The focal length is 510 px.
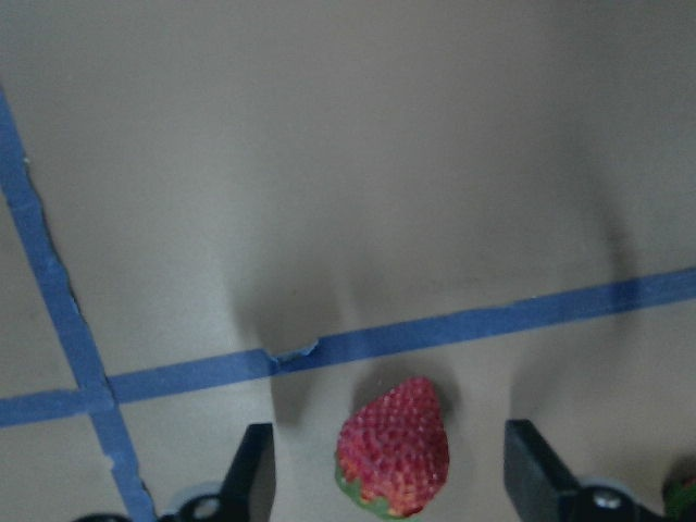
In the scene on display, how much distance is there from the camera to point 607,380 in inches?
6.10

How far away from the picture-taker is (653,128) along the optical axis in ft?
0.439

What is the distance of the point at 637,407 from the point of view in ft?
0.517

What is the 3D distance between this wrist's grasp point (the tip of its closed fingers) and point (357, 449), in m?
0.028

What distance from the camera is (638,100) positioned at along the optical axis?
13.2 cm

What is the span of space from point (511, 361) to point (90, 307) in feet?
0.415

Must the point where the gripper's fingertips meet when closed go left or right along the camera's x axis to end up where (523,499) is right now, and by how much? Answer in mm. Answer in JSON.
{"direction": "right", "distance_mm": 35}

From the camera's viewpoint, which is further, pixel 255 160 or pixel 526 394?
pixel 526 394

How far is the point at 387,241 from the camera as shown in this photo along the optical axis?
0.143 meters

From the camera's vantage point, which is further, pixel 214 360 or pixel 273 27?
pixel 214 360

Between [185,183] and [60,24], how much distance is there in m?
0.049

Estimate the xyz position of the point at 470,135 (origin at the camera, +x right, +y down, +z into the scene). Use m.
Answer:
(0.032, -0.034, 0.134)

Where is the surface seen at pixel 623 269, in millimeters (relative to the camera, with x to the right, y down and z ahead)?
(79, 2, 145)

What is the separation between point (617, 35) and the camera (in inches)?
5.01

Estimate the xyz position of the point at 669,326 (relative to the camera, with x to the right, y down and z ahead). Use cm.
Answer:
(9.5, 1.9, 15.0)

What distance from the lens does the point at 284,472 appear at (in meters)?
0.164

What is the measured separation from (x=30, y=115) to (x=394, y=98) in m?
0.096

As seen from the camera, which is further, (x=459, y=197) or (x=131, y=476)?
(x=131, y=476)

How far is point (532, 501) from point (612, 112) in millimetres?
103

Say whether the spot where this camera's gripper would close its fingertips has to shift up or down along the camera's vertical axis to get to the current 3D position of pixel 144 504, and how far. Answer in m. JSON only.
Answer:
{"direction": "down", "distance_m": 0.022}

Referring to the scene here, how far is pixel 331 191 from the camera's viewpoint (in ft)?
0.455

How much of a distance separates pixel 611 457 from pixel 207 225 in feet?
0.480

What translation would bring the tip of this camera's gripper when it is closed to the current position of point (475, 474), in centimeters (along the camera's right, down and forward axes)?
(2.9, 1.2, 0.5)

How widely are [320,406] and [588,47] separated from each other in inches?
4.94

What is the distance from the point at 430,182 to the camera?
0.452ft
